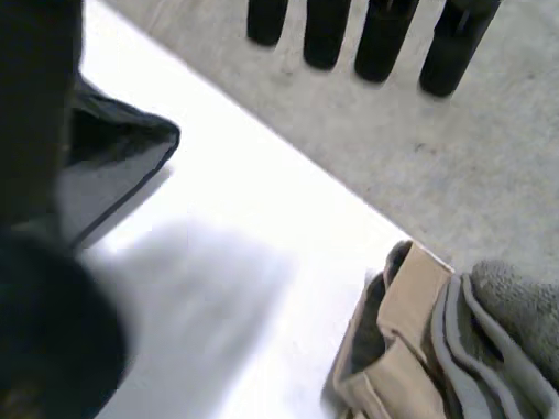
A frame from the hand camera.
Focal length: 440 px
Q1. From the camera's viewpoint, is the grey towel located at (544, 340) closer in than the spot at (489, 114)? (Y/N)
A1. Y.

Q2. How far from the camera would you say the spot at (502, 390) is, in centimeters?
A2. Approx. 21.5 centimeters.

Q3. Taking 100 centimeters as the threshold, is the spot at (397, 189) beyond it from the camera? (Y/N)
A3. N.

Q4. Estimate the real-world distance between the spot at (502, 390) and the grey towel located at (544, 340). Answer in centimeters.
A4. Approx. 3.2 centimeters.

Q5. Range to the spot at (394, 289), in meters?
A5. Approx. 0.305 meters.

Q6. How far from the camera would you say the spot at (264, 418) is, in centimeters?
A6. Approx. 22.5 centimeters.

